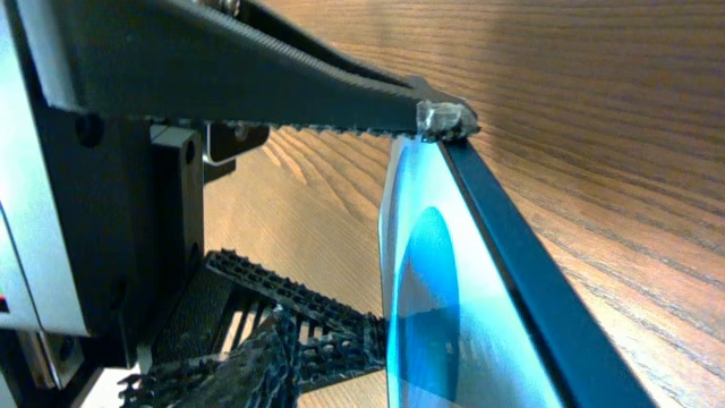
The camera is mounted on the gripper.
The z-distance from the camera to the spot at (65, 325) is 7.2 centimeters.
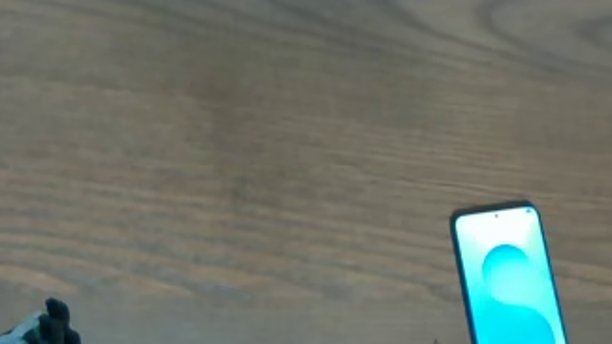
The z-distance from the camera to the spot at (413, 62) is 49.9 centimeters.
